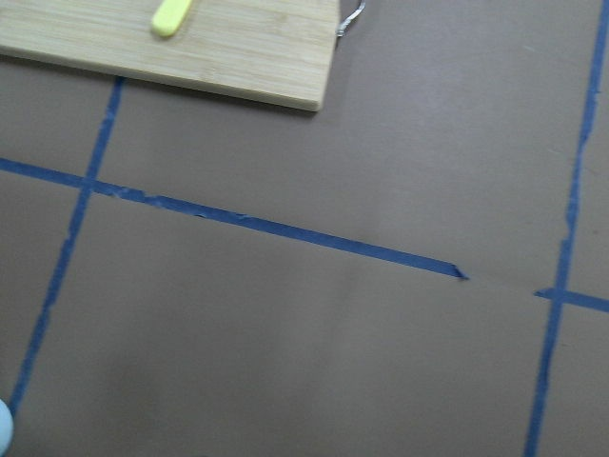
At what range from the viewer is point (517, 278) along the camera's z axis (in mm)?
355

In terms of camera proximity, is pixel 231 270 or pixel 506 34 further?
pixel 506 34

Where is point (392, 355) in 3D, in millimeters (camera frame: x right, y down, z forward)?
(68, 101, 346)

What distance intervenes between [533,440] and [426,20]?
0.356 m

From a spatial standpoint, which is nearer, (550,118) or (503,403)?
(503,403)

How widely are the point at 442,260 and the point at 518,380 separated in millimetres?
109

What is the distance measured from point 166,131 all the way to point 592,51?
0.376 m

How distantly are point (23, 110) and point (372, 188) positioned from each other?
30.4 centimetres

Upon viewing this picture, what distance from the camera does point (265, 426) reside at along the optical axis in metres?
0.339

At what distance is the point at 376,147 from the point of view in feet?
1.216

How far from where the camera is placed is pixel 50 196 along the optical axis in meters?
0.364

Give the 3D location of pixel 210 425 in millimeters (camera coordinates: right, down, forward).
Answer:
(-73, 152, 338)

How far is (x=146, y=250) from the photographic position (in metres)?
0.357

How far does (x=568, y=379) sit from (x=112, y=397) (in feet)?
1.167

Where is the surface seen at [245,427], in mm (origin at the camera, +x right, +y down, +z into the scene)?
(-47, 154, 338)

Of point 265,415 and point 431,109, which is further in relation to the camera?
point 431,109

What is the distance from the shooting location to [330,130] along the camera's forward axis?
372 millimetres

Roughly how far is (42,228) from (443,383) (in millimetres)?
346

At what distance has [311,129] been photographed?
37.3 centimetres

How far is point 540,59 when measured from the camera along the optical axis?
0.382 meters

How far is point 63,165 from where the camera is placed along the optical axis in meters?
0.368
